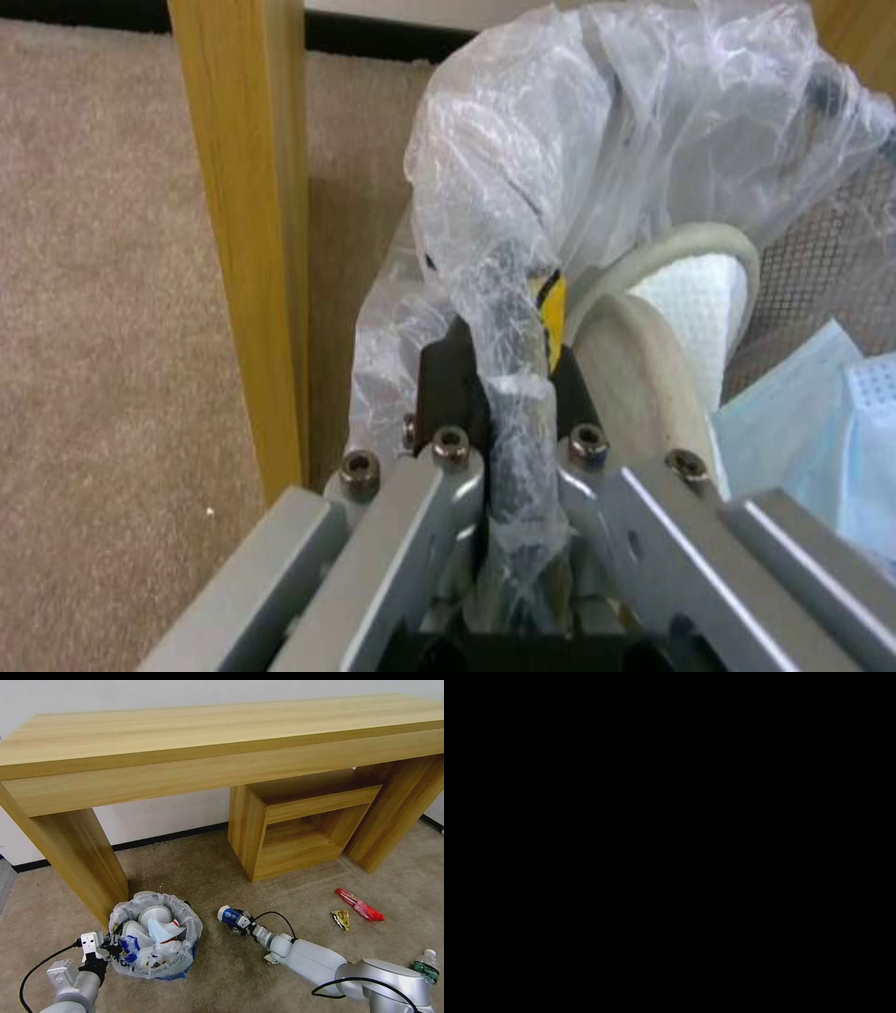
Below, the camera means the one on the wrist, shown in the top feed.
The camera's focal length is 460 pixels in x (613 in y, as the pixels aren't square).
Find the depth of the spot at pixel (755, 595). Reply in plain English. The spot at pixel (755, 595) sits 6 centimeters from the camera.
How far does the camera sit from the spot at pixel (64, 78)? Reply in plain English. From the viewpoint of this photo, the spot at pixel (64, 78) is 55 centimeters away.
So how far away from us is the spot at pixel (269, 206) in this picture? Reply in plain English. In camera coordinates, the spot at pixel (269, 206) has a depth of 16 centimeters.
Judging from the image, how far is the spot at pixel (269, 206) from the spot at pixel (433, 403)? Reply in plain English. The vector from the spot at pixel (269, 206) to the spot at pixel (433, 403) has a length of 9 centimeters.
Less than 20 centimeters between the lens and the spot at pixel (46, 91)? no
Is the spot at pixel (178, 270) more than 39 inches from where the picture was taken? no
